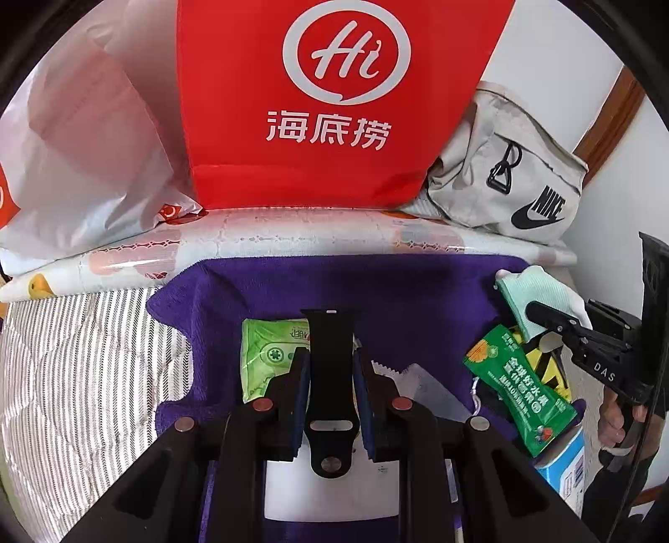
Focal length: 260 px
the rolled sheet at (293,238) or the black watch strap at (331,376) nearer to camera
The black watch strap
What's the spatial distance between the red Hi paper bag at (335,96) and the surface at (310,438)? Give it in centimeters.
21.2cm
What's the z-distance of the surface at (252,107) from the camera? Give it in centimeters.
14.0cm
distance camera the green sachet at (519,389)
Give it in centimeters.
16.3cm
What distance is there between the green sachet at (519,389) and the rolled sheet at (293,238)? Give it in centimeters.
22.3cm
